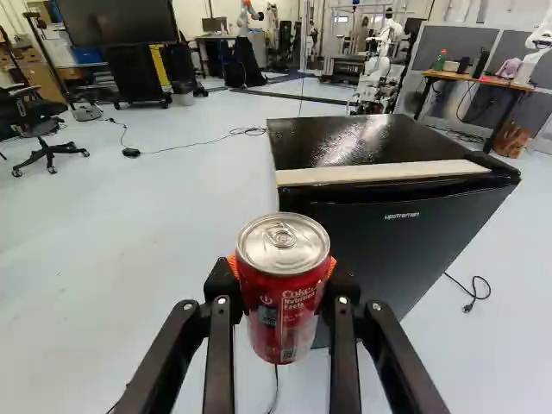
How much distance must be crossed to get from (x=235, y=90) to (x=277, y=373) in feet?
18.16

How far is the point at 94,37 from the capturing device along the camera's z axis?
277.8cm

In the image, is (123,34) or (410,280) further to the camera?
(123,34)

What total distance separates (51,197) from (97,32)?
2753mm

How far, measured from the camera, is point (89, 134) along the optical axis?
2737 millimetres

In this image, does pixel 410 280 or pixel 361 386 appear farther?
pixel 361 386

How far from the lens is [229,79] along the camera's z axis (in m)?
5.04

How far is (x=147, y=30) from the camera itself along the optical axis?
277.9 cm

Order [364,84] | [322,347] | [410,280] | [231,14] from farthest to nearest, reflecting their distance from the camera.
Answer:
[231,14], [364,84], [322,347], [410,280]

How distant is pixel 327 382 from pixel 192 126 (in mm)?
3254

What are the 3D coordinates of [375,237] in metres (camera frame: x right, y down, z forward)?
(0.192, 0.043, 0.436)

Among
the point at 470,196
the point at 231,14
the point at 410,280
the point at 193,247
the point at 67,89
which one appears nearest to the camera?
the point at 470,196

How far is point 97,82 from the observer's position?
13.291 feet

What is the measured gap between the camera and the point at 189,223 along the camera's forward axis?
1416 millimetres

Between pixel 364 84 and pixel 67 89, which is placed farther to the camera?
pixel 67 89

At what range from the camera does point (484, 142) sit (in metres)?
2.69

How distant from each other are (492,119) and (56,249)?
180.14 inches

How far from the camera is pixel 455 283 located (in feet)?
3.71

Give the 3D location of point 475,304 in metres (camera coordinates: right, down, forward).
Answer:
(0.976, 0.448, 1.036)

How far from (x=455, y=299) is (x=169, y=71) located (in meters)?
5.42

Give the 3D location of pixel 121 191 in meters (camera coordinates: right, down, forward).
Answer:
(-1.361, -0.218, 1.709)

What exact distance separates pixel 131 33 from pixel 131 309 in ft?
12.44

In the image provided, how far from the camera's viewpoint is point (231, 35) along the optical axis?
5.30 m
